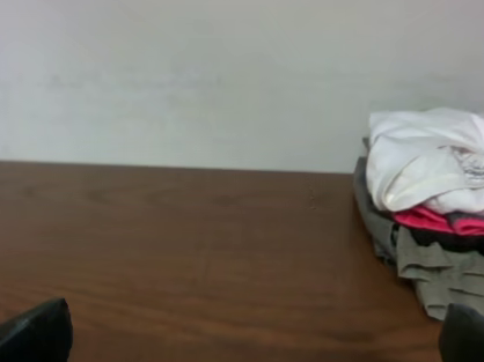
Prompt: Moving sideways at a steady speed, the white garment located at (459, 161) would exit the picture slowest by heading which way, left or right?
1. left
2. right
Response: 1

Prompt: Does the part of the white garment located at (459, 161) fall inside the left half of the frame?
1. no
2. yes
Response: 1

